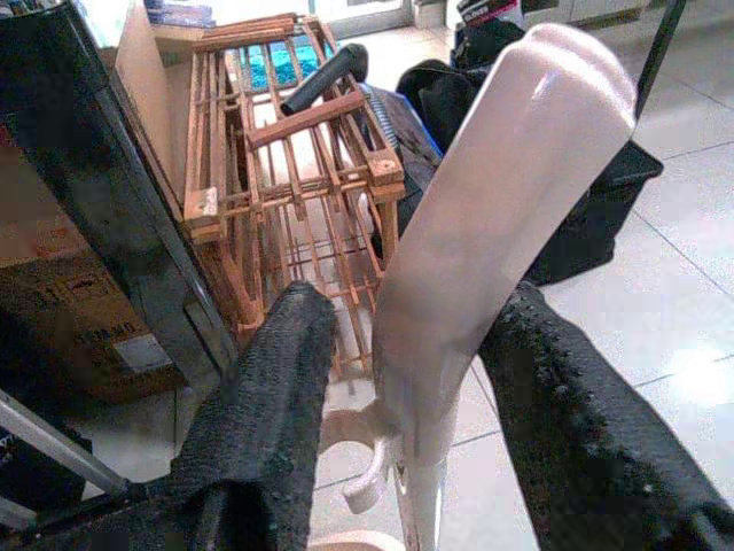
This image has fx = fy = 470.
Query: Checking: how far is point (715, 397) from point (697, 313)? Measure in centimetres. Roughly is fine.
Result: Approx. 19 centimetres.
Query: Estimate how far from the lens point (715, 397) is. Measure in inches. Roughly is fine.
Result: Approx. 32 inches.
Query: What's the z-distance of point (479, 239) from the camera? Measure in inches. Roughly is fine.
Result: Approx. 3 inches.
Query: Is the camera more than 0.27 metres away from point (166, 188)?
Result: Yes.
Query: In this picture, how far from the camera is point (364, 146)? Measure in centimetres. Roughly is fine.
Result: Approx. 58 centimetres.
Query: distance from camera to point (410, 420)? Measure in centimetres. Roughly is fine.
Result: Approx. 11 centimetres.
